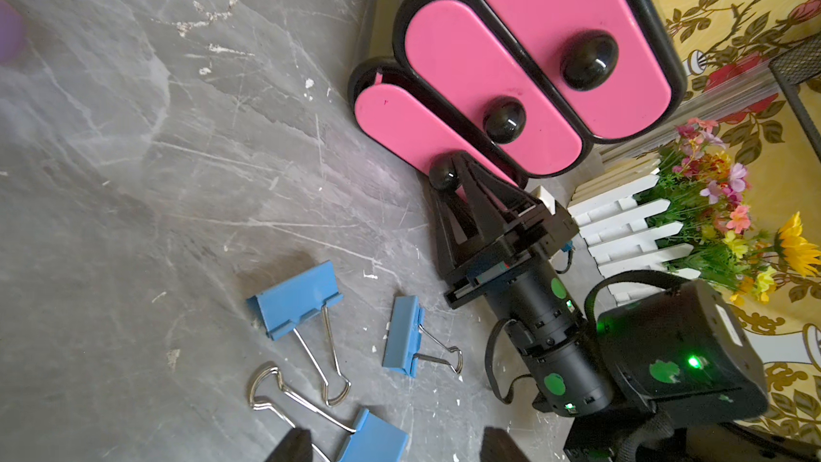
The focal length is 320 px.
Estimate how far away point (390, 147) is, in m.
0.281
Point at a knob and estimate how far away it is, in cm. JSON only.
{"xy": [590, 59], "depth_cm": 18.6}
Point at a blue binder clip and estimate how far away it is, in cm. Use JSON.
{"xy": [407, 321], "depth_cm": 23.6}
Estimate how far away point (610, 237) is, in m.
0.510
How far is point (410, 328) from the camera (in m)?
0.233
